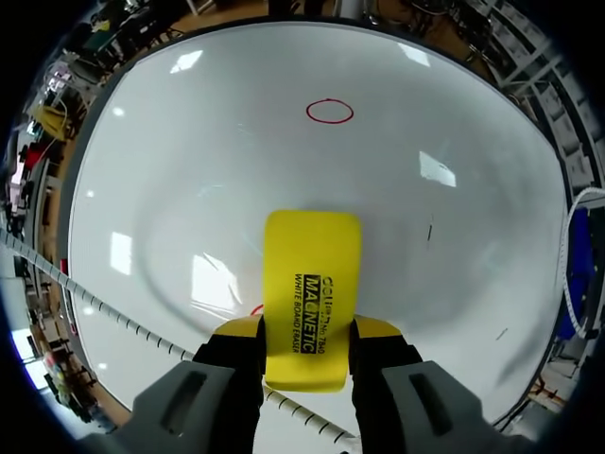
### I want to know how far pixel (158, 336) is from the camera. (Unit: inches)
Depth: 4.8 inches.

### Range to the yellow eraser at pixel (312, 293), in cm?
About 8.9 centimetres from the camera.

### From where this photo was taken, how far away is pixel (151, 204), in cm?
The depth is 13.0 centimetres.

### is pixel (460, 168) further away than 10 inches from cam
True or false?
False.

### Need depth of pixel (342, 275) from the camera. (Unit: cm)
Approximately 9.0 centimetres.

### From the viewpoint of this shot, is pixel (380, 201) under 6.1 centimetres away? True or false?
False.

